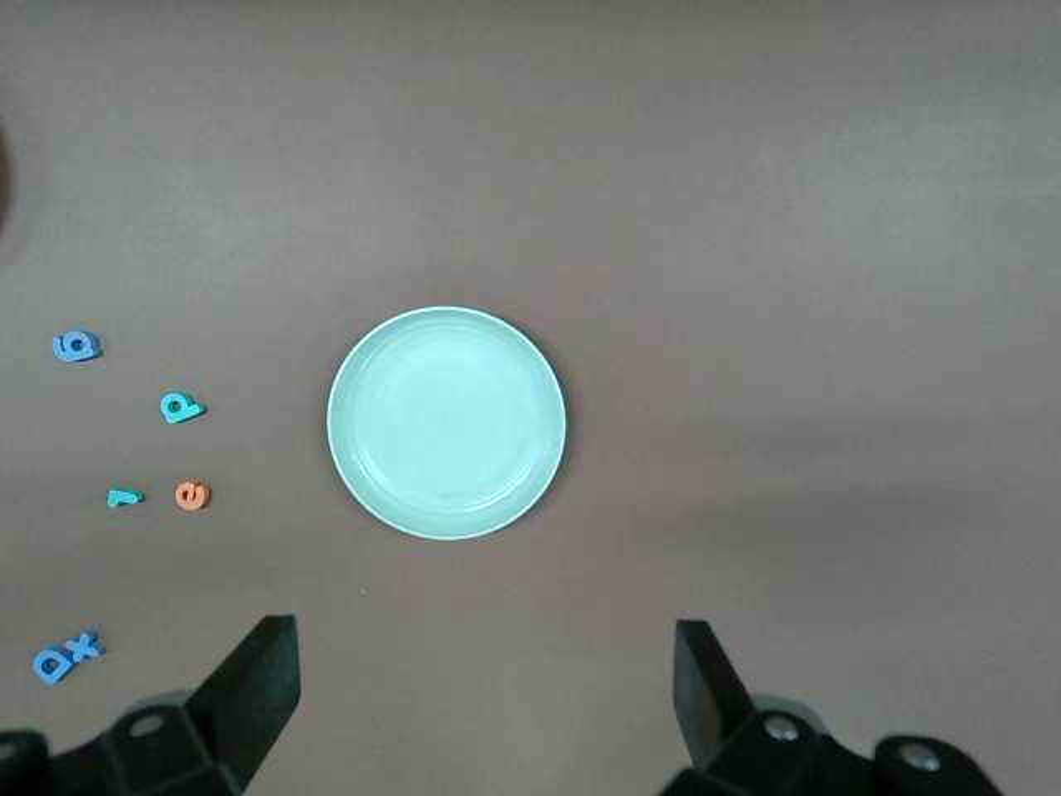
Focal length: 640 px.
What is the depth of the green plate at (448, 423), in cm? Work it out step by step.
Real size: about 19.8 cm
Edge pixels: (327, 423), (564, 423)
Size in the image = 564 - 327 = 237 px
Depth = focal length * real size / size in the image = 640 * 19.8 / 237 = 53.5 cm
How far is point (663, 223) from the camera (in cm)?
53.7
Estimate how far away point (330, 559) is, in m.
0.581
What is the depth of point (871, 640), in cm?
59.3
